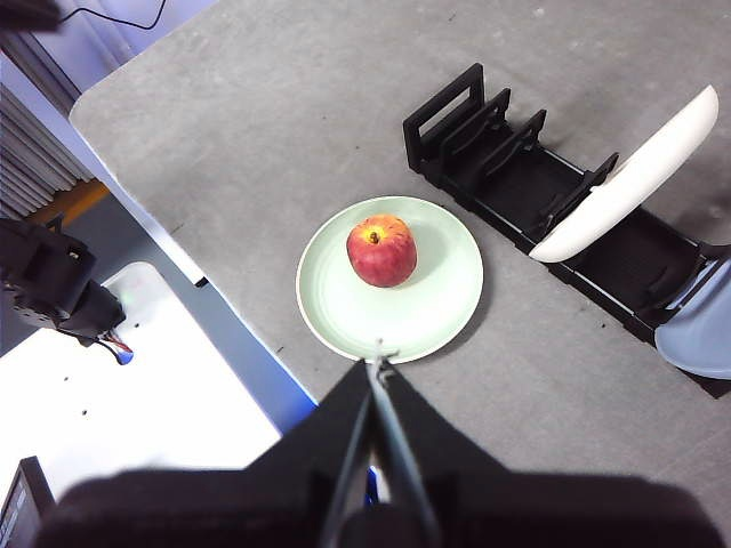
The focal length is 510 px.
- Am I right that the apple located at (382, 248) is wider than 160 mm? Answer yes or no.
- no
- I'm curious how wide the green plate located at (417, 314) is. I need it in mm. Roughly is fine. Reply in plain English.
- 200 mm wide.
